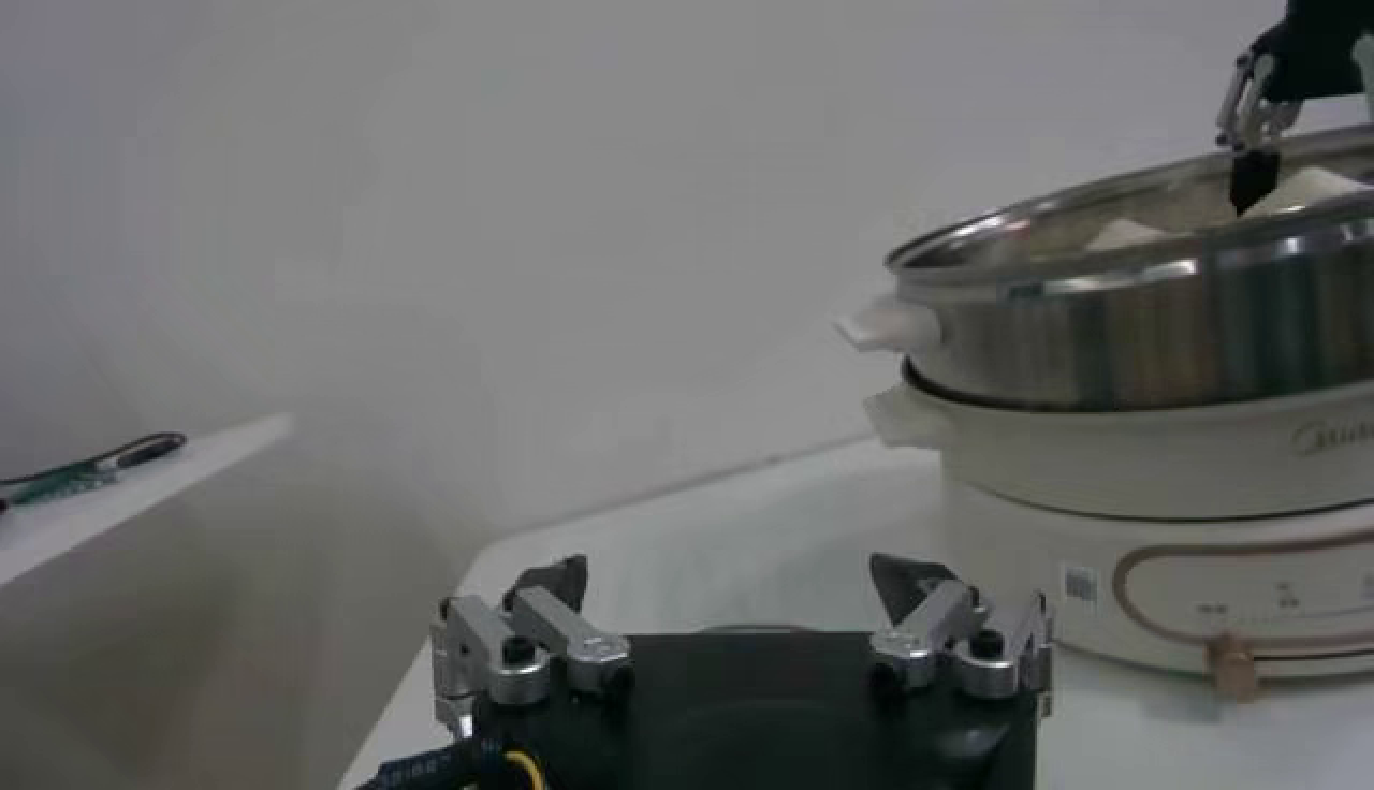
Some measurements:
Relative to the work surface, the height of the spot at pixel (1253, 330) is 0.180 metres.
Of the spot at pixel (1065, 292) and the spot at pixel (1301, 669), the spot at pixel (1065, 292) is higher.
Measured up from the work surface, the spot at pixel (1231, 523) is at 0.092 metres.
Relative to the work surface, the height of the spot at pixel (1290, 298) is 0.190 metres.
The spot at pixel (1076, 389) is 0.159 metres above the work surface.
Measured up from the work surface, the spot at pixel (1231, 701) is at 0.000 metres.
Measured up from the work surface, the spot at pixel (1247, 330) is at 0.180 metres.
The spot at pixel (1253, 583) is 0.064 metres above the work surface.
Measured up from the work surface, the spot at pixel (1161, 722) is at 0.000 metres.
